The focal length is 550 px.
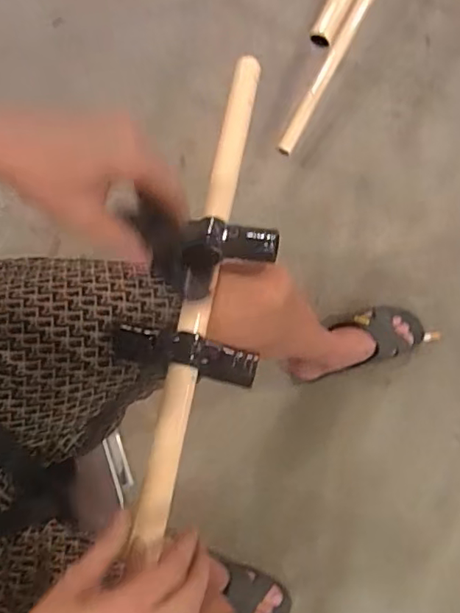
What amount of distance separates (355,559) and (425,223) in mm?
647

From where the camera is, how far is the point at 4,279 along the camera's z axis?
1.712 feet

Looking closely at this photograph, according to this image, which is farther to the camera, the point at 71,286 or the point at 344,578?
the point at 344,578

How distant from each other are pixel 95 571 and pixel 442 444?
31.61 inches

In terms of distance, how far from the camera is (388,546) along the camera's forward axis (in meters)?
0.936

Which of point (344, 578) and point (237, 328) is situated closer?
point (237, 328)

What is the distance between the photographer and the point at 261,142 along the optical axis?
112.5cm

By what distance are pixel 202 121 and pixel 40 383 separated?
2.600 ft

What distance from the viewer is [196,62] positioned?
3.964ft

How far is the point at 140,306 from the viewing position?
0.521 metres

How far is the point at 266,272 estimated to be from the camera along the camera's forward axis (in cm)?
55.6

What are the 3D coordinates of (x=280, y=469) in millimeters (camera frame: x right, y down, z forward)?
(84, 292, 951)

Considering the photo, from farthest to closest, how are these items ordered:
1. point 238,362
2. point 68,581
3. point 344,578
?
point 344,578, point 238,362, point 68,581

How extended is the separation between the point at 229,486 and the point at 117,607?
2.002 feet

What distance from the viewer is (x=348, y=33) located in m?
1.135

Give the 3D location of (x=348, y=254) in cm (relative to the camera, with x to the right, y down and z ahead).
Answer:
(22.3, -9.0, 110.0)

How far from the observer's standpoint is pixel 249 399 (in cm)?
97.0

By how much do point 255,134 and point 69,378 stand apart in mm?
781

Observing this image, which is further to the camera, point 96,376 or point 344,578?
point 344,578

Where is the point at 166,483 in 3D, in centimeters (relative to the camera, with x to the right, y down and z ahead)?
(-5.4, 15.1, 44.6)

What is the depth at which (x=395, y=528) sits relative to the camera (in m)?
0.943

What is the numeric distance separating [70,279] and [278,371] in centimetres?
56.1

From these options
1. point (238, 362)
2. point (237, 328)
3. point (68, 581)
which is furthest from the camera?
point (237, 328)
